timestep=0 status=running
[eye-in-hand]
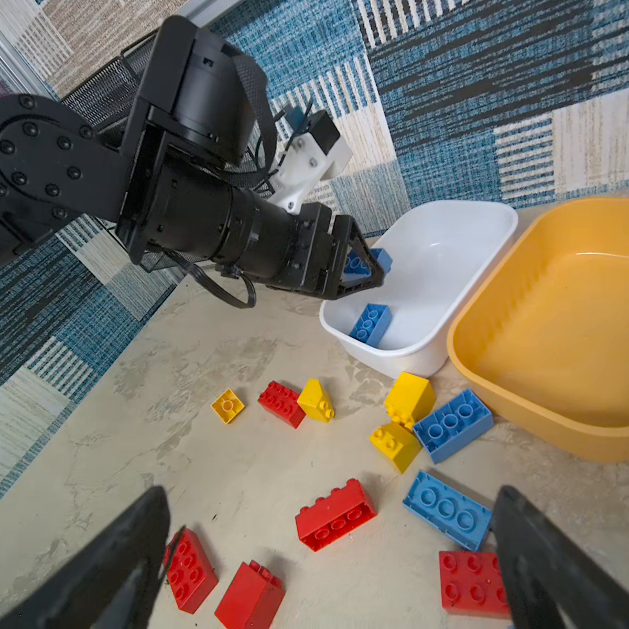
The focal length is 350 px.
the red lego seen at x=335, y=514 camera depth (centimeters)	29.6
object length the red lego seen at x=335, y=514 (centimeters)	6.6
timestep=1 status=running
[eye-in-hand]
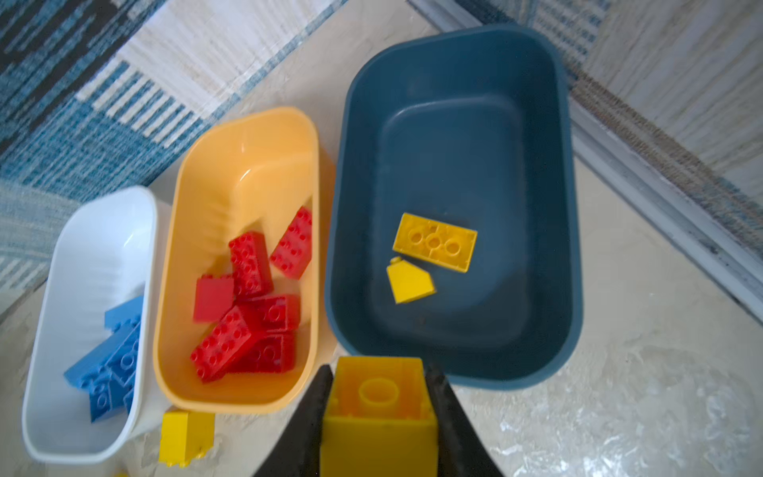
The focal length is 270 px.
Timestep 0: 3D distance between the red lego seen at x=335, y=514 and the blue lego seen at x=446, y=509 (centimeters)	9.1
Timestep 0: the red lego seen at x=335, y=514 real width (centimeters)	4.1
